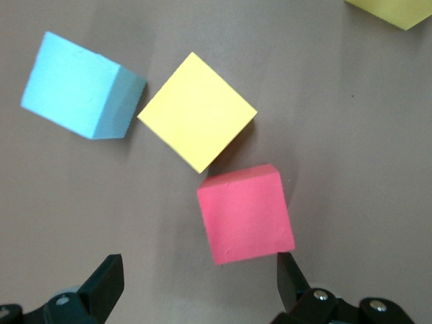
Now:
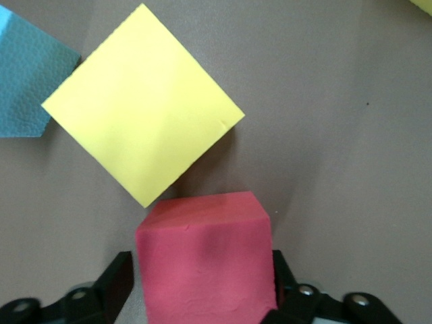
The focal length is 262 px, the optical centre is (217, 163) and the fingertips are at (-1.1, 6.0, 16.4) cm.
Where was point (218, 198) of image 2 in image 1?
[246, 169]
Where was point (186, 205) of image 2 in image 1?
[226, 174]
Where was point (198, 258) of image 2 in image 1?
[235, 201]
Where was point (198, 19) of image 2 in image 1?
[224, 48]
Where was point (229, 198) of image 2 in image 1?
[253, 169]
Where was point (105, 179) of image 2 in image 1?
[167, 164]
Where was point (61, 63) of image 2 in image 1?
[137, 88]
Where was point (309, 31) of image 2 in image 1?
[304, 48]
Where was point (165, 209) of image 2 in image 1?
[213, 177]
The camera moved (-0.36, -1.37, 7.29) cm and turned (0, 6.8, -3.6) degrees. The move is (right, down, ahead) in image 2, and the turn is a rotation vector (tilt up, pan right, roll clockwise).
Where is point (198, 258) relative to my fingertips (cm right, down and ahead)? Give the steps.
Same point in image 1: (235, 201)
Lens distortion: small
Without the rotation = (235, 201) rotated by (0, -6.8, 3.6) degrees = (201, 201)
Parallax in y = 201 - 258 = -57 px
Pixels from centre = 201 - 163 = 38 px
Depth = (focal length · move down - pixels from centre · move ahead) / parallax = (262 · (-1.37) - 38 · 7.29) / (-57) = (-358.94 - 277.02) / (-57) = -635.96 / (-57) = 11.2 cm
Right of the camera = (x - centre x) · depth / focal length = (198 - 217) · 11.2 / 262 = -0.8 cm
Down from the camera = (y - centre y) · depth / focal length = (258 - 163) · 11.2 / 262 = 4.1 cm
Offset = (right, down, depth) - fingertips = (-0.8, 4.1, 11.2) - (-1.1, 6.0, 16.4) = (0.3, -1.9, -5.2) cm
If I closed now, would that point be between the fingertips? no
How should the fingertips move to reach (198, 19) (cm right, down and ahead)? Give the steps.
Same point in image 1: (224, 48)
Lens distortion: small
Without the rotation = (224, 48) rotated by (0, -6.8, 3.6) degrees = (200, 47)
Parallax in y = 47 - 19 = 28 px
Pixels from centre = 47 - 163 = -116 px
Depth = (focal length · move down - pixels from centre · move ahead) / parallax = (262 · (-1.37) - (-116) · 7.29) / 28 = (-358.94 - (-845.64)) / 28 = 486.7 / 28 = 17.4 cm
Right of the camera = (x - centre x) · depth / focal length = (198 - 217) · 17.4 / 262 = -1.3 cm
Down from the camera = (y - centre y) · depth / focal length = (19 - 163) · 17.4 / 262 = -9.6 cm
Offset = (right, down, depth) - fingertips = (-1.3, -9.6, 17.4) - (-1.1, 6.0, 16.4) = (-0.2, -15.6, 1.0) cm
If I closed now, would that point be between the fingertips? no
